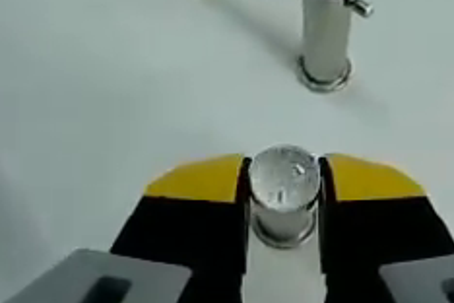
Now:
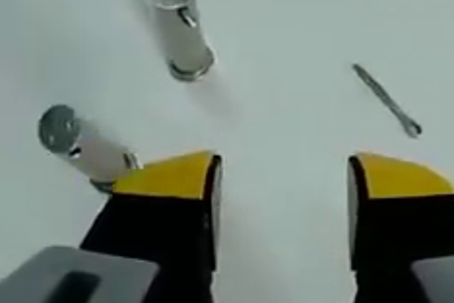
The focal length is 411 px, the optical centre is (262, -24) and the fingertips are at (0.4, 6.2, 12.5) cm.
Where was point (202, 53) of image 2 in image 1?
[343, 60]
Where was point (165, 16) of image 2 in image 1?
[326, 10]
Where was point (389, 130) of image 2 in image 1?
out of view
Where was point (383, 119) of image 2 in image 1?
out of view
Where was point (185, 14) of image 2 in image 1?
[354, 2]
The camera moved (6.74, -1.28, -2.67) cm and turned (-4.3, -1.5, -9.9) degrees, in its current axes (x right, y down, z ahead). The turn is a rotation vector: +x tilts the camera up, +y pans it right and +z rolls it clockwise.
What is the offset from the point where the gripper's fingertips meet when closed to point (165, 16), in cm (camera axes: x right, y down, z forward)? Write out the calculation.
Same point in image 1: (326, 10)
Lens distortion: small
With the camera's turn undone = (326, 10) rotated by (4.3, 1.5, 9.9) degrees = (333, -9)
Shift in x = 333 - 165 = 168 px
Pixels from centre = 333 - 262 = 71 px
Depth = (focal length * move right - pixels from centre * move ahead) / shift = (411 * 6.74 - 71 * (-2.67)) / 168 = (2770.14 - (-189.57)) / 168 = 2959.71 / 168 = 17.6 cm
Right of the camera = (x - centre x) * depth / focal length = (165 - 262) * 17.6 / 411 = -4.2 cm
Down from the camera = (y - centre y) * depth / focal length = (16 - (-24)) * 17.6 / 411 = 1.7 cm
Offset = (right, down, depth) - fingertips = (-4.2, 1.7, 17.6) - (0.4, 6.2, 12.5) = (-4.6, -4.5, 5.1) cm
Is that point where the fingertips would close? no
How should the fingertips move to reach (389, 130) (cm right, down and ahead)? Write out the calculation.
Same point in image 1: out of view, so can't triangulate
Depth by eye ≈ 19.8 cm
Right of the camera ≈ 6.7 cm
Down from the camera ≈ 8.1 cm
Offset = (right, down, depth) - fingertips = (6.7, 8.1, 19.8) - (0.4, 6.2, 12.5) = (6.3, 1.9, 7.3) cm
Is that point where the fingertips would close? no
